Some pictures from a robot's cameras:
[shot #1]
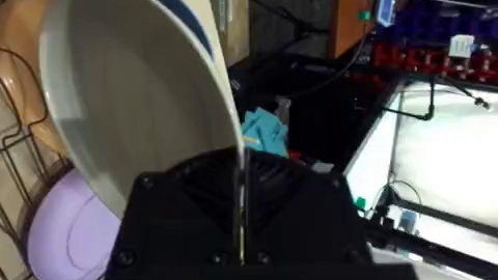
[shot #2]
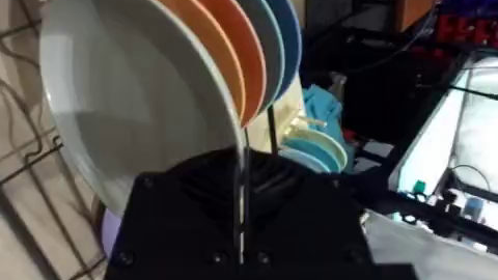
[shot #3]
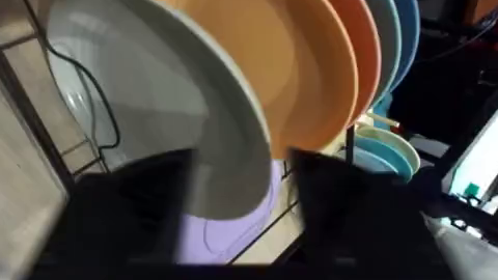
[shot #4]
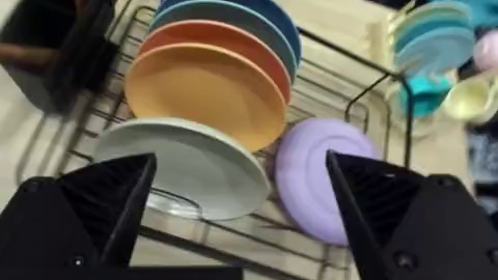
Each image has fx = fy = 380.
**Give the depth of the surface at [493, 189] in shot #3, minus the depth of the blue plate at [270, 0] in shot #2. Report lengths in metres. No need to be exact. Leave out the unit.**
2.3

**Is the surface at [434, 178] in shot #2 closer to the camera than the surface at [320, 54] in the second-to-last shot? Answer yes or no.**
No

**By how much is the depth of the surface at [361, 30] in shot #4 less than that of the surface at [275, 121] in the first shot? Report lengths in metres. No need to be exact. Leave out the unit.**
1.8

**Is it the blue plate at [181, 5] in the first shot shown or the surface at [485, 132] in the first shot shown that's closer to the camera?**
blue plate at [181, 5] in the first shot shown

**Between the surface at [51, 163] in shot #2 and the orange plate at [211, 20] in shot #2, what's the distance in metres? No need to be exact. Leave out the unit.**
0.2

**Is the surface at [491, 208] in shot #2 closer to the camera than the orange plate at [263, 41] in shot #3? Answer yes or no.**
No

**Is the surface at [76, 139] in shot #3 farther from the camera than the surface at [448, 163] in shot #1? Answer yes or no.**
No

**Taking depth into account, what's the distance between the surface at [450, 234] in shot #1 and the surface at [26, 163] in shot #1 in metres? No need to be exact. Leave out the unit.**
3.0

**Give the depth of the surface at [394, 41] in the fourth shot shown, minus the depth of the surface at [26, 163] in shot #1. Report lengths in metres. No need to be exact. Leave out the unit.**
0.2

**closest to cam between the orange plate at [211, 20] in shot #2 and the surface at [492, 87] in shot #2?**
orange plate at [211, 20] in shot #2

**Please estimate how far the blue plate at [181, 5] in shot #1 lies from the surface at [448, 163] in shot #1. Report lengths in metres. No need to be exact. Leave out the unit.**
2.8

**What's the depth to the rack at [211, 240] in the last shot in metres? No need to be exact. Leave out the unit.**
0.5

